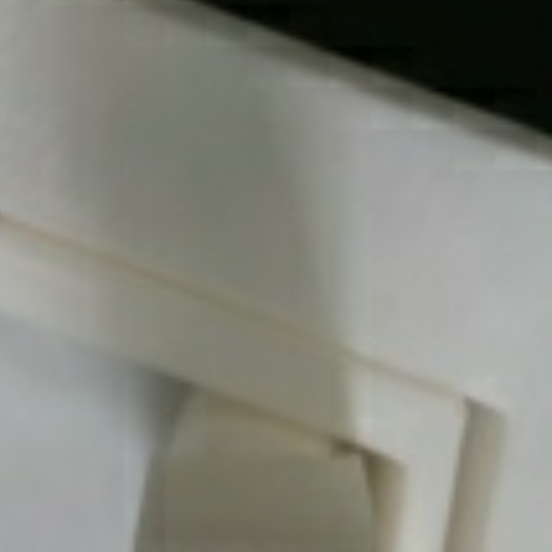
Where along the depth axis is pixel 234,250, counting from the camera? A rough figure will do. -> ~11 centimetres
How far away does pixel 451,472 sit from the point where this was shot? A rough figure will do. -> ~12 centimetres
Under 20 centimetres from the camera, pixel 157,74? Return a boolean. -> true
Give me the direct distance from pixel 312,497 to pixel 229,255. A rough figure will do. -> ~2 centimetres
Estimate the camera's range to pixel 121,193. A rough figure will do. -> ~11 centimetres
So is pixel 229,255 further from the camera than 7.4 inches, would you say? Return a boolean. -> false
